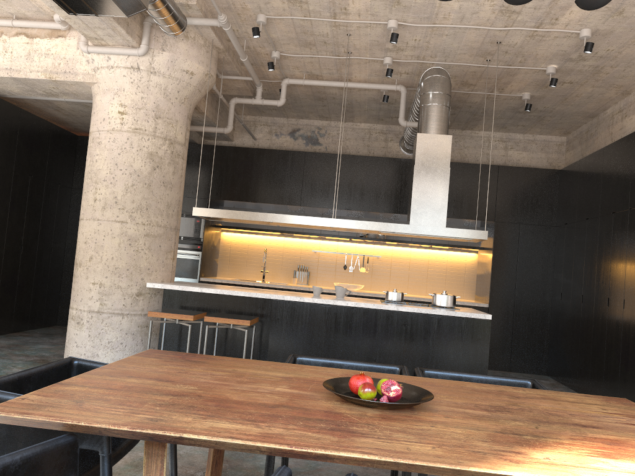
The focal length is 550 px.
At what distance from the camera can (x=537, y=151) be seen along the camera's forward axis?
9167 millimetres

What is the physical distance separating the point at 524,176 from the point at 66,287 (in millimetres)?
7214

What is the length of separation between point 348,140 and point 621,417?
24.9 ft

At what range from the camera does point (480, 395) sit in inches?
96.6

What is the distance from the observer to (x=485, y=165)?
26.9ft

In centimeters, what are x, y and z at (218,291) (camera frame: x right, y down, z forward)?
(-101, 55, 562)

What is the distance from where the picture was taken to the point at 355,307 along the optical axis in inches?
219

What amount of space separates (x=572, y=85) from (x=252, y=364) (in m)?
5.95

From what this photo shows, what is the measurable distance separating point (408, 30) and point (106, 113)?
3280mm

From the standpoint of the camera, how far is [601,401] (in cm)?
254

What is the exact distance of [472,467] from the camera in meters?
1.49

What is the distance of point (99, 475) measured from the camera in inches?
84.2

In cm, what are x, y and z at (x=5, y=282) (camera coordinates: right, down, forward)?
(-412, 59, 726)

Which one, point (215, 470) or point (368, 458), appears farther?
point (215, 470)

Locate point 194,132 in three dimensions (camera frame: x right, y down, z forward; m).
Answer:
(-2.02, -1.72, 9.02)

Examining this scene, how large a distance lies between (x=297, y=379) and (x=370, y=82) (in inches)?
224

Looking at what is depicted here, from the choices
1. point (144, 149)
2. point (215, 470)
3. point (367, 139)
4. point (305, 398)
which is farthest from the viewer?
point (367, 139)

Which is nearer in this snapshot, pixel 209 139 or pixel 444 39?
pixel 444 39

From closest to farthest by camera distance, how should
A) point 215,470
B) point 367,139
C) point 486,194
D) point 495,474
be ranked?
point 495,474 → point 215,470 → point 486,194 → point 367,139

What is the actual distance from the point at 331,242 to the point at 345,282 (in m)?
0.72

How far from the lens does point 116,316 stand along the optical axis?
568 cm

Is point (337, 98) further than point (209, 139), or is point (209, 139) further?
point (209, 139)

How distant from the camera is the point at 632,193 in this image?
5.84 m
